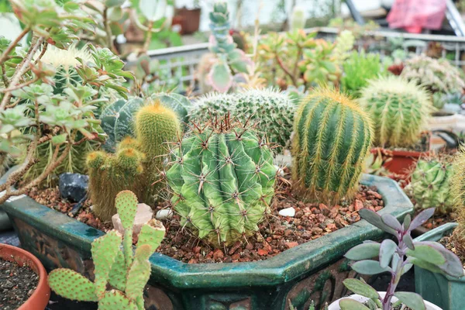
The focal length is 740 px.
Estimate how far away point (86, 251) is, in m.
0.90
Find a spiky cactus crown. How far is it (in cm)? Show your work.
Location: (222, 180)
Opposite edges: (218, 246), (226, 117)
Span in the image = √((226 − 218)² + (246 − 117)²) = 129 px
Real span ≈ 14.8 cm
Depth = focal length × real span ÷ span in the image = 740 × 14.8 ÷ 129 = 84.9 cm
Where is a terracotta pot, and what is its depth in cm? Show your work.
Location: (399, 160)
Opposite edges: (371, 152), (428, 155)
Span in the image = √((428 − 371)² + (155 − 152)²) = 57 px
Real span ≈ 9.8 cm
Depth = focal length × real span ÷ span in the image = 740 × 9.8 ÷ 57 = 127.2 cm
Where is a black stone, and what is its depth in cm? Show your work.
Location: (73, 186)
Opposite edges: (58, 183), (87, 189)
Span in the image = √((87 − 58)² + (189 − 183)²) = 30 px
Real span ≈ 4.0 cm
Depth = focal length × real span ÷ span in the image = 740 × 4.0 ÷ 30 = 98.7 cm
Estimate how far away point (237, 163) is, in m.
0.85
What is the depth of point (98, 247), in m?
0.76
